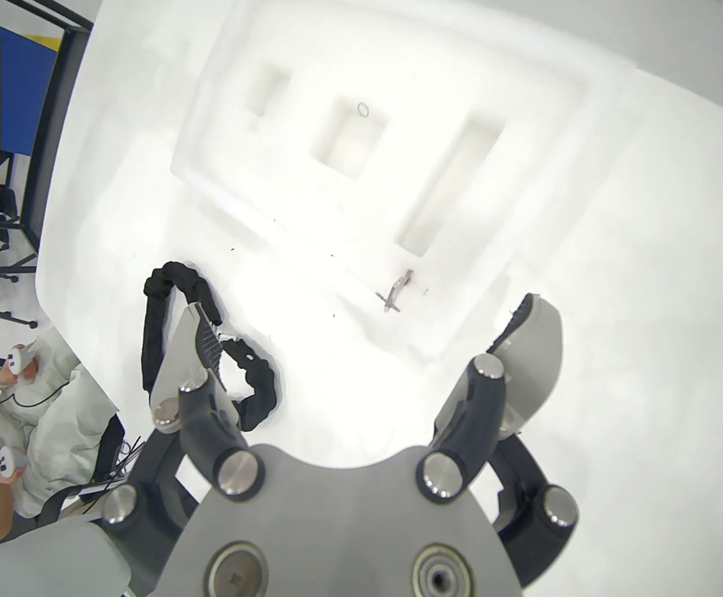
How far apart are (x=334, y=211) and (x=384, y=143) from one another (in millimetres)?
61

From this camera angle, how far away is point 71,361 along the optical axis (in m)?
0.690

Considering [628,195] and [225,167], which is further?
[225,167]

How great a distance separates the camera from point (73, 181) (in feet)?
1.343

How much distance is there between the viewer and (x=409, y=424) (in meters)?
0.230

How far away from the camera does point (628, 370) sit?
16.8 centimetres

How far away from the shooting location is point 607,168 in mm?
164

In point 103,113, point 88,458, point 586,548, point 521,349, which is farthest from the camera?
point 88,458

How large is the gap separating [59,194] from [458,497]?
26.97 inches

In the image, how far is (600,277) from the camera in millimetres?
171

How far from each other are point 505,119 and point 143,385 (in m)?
0.459

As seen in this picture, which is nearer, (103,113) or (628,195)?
(628,195)

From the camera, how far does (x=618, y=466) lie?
0.567ft

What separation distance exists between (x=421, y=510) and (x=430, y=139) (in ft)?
0.649

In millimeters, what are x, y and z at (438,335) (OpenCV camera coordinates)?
(59, 32, 183)

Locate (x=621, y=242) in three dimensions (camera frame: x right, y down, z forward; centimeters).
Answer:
(17.9, -3.1, 16.4)

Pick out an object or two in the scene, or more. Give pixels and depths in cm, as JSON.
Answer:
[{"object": "long pocket", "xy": [451, 186], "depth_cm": 17.9}, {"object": "key", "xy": [395, 295], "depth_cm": 19.4}]

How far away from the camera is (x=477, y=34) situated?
158 mm
